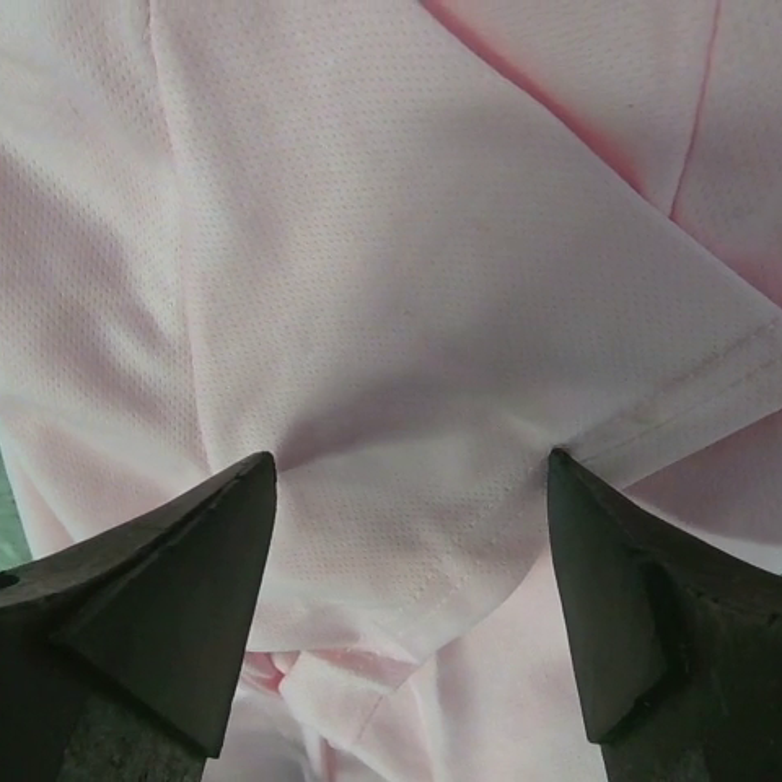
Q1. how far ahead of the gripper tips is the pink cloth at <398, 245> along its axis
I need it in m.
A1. Around 0.018 m forward.

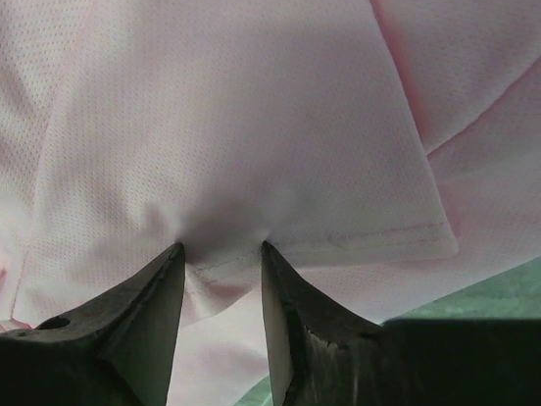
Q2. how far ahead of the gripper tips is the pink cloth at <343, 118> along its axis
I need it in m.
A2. Around 0.009 m forward.

